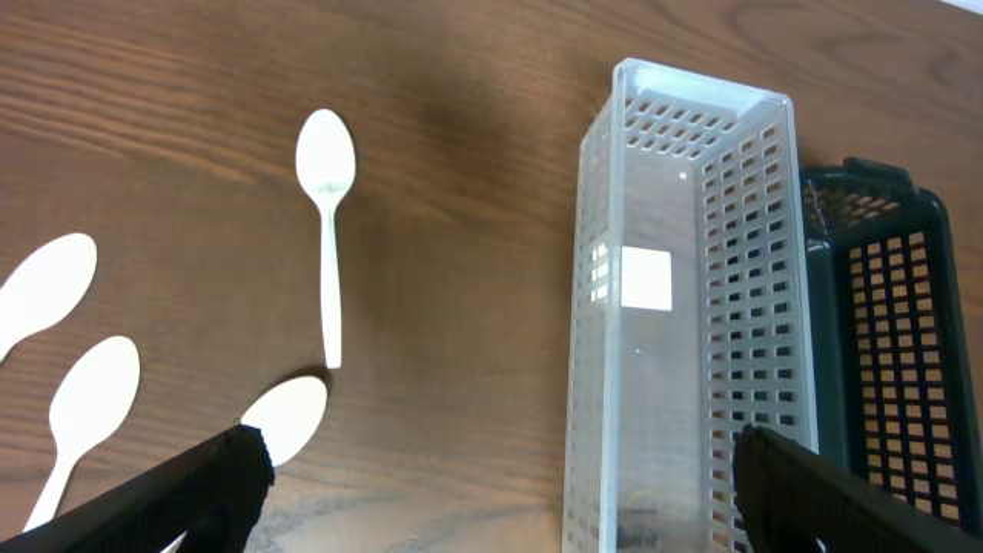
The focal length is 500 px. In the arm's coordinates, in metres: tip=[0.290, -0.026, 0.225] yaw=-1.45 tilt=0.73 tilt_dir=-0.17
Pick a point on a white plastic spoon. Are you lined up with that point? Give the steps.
White plastic spoon: pixel (49, 281)
Spot straight below the gripper: (401, 415)
Offset right in the image ≈ -0.206 m
Offset up in the image ≈ 0.074 m
Image right, in the arm's axes = (cos(yaw), sin(yaw)) = (cos(-1.45), sin(-1.45)) = (0.121, -0.993)
Image up, in the arm's axes = (-sin(yaw), cos(yaw)) = (0.993, 0.121)
Move = offset right * image right + offset up * image up = -0.206 * (0.121, -0.993) + 0.074 * (0.993, 0.121) = (0.049, 0.214) m
Goal = tip + move = (0.290, -0.026) + (0.049, 0.214) = (0.339, 0.188) m
Length of the move = sqrt(0.049^2 + 0.214^2) = 0.220 m
Lined up (within 0.02 m)? 0.220 >= 0.02, so no
